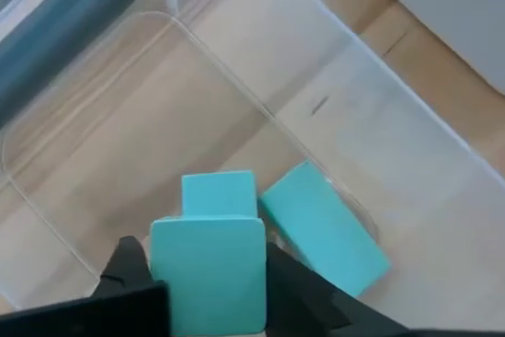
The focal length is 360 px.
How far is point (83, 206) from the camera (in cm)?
18.2
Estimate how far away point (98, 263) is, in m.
0.180
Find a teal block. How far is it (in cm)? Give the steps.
Position in the image: (322, 229)
Endpoints: (282, 178), (367, 288)
Apparent size = √((367 - 282)² + (288 - 178)²) = 139 px
Real size ≈ 5.9 cm
Distance = focal length · real size / apparent size = 360 · 5.9 / 139 = 15.3 cm
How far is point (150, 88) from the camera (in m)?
0.183
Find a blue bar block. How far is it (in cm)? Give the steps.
Position in the image: (218, 192)
Endpoints: (183, 194), (256, 194)
Apparent size = 256 - 183 = 73 px
Real size ≈ 3.0 cm
Distance = focal length · real size / apparent size = 360 · 3.0 / 73 = 14.8 cm
